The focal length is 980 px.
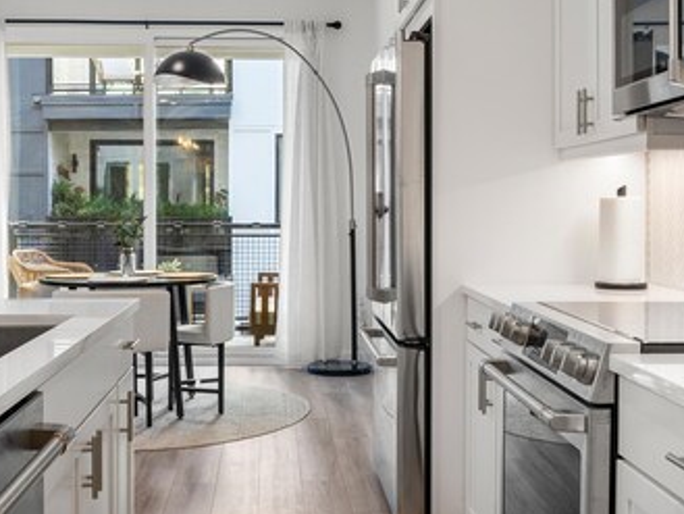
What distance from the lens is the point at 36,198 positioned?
22.9 ft

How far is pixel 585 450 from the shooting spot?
202cm

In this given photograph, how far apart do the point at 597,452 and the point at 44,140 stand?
5751 millimetres

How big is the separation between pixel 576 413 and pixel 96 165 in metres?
5.52

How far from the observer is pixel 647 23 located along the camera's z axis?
2.37m

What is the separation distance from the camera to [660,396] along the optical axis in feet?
5.70

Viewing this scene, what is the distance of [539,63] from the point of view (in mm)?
3252

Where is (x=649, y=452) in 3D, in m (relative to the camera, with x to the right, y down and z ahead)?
(0.56, 0.35, 1.81)

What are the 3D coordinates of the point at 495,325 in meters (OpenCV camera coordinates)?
(0.43, 0.19, 2.78)

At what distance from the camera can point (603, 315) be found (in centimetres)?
241

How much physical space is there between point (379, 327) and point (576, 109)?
1319 millimetres

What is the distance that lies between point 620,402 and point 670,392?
0.31 meters

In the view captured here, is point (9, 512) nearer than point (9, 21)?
Yes

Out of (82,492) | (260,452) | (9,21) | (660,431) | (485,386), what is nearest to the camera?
(660,431)

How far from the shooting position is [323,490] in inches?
159

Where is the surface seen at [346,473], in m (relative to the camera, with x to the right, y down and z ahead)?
(0.02, 0.93, 4.29)

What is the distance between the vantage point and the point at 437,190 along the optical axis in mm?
3251

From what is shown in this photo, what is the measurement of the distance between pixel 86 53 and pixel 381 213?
407 centimetres

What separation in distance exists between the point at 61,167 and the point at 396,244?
426 cm

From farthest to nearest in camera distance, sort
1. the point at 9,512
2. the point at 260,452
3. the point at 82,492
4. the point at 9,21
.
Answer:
the point at 9,21 → the point at 260,452 → the point at 82,492 → the point at 9,512

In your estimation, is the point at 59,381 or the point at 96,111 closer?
the point at 59,381

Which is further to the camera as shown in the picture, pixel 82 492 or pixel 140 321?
pixel 140 321

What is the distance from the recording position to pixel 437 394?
3.30 meters
